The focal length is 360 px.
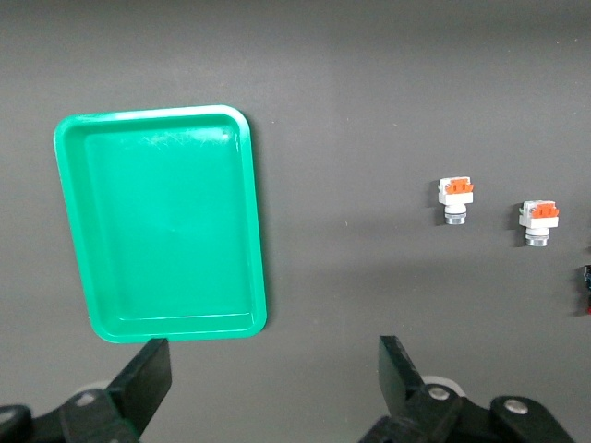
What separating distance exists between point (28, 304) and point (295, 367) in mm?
434

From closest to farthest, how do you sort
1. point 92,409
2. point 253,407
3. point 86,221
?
point 92,409
point 86,221
point 253,407

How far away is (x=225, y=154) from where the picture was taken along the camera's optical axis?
50.0 centimetres

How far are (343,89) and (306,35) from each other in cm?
8.4

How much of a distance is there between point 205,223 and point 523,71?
1.584 ft

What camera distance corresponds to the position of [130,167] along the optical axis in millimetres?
506

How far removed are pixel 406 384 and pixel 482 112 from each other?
47.6 centimetres

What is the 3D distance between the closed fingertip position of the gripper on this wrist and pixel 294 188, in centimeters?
36.5

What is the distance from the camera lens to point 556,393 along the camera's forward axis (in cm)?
57.8

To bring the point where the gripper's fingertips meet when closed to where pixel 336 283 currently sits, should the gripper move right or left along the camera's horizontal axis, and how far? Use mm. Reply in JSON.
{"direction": "right", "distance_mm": 68}

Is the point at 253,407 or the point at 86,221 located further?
the point at 253,407

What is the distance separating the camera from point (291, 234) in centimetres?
52.6

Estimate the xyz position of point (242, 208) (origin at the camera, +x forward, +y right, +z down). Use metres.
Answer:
(0.516, -0.080, -0.025)

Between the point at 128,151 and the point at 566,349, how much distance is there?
729 millimetres

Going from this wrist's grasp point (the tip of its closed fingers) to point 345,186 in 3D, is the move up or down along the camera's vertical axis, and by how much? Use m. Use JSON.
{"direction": "up", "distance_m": 0.117}

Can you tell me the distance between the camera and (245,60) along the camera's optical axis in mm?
475

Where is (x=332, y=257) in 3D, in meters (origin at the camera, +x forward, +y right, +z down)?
(0.533, 0.051, 0.048)

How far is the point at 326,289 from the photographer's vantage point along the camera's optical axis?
0.544 metres

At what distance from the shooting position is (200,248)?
0.531 m

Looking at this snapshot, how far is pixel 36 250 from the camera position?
21.14 inches

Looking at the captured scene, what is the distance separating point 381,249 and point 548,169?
259mm

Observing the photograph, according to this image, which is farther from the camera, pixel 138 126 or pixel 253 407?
pixel 253 407

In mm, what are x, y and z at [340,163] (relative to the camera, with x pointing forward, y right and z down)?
(503, 59, -87)

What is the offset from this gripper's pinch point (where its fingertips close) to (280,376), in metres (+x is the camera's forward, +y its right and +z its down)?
(0.413, -0.019, 0.182)

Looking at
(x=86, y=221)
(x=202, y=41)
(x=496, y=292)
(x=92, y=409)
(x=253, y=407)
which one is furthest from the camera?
(x=253, y=407)

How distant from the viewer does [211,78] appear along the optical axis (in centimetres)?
48.0

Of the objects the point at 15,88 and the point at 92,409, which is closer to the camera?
the point at 92,409
